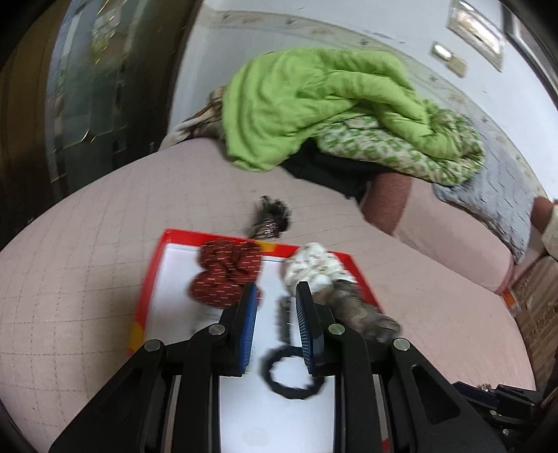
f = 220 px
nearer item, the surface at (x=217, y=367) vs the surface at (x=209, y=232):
The surface at (x=217, y=367)
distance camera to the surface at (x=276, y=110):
0.442 m
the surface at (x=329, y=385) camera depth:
0.164 m
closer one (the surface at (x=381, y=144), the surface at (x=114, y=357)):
The surface at (x=114, y=357)
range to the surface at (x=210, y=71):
0.716 m
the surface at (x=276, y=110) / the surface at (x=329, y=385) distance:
0.516 m
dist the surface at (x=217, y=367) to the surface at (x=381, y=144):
0.583 m
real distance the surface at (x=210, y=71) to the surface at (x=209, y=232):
0.852 m
